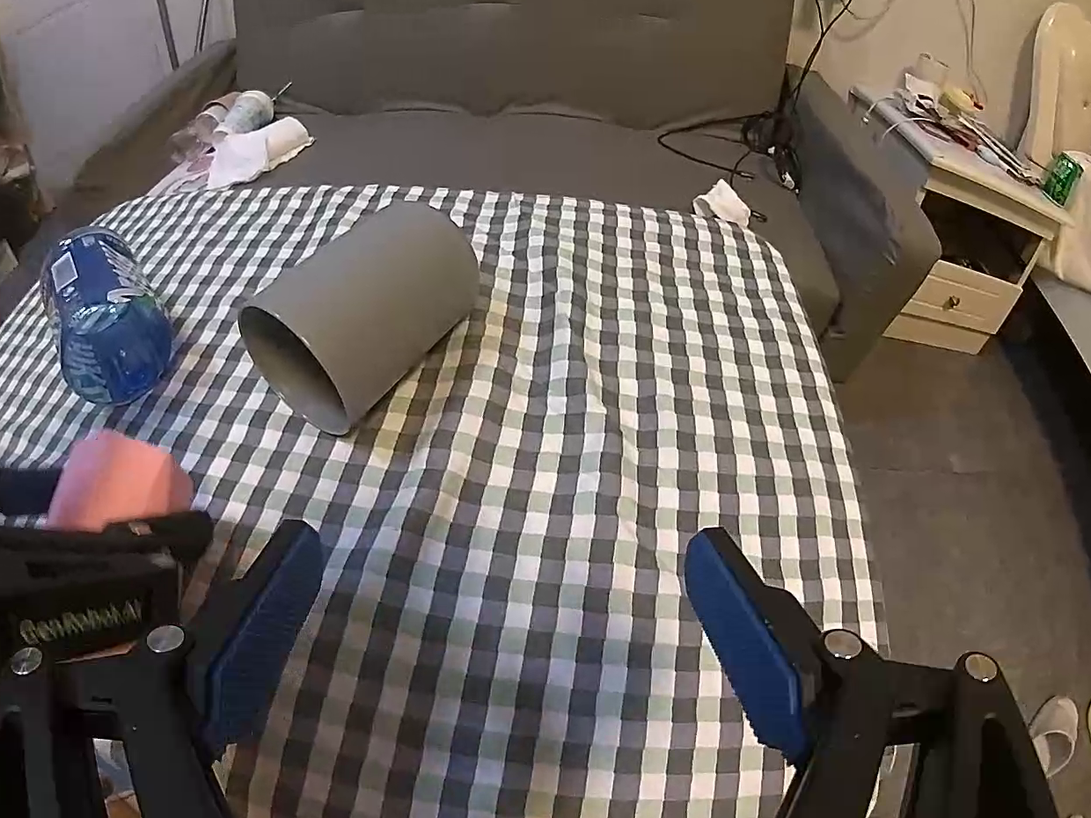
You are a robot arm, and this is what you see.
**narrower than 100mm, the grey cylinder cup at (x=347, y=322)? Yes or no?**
Yes.

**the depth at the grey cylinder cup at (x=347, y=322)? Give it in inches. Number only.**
8.0

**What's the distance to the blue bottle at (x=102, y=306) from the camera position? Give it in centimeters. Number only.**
20.8

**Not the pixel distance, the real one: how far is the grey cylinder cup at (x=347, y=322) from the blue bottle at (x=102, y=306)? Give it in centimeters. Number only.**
13.4

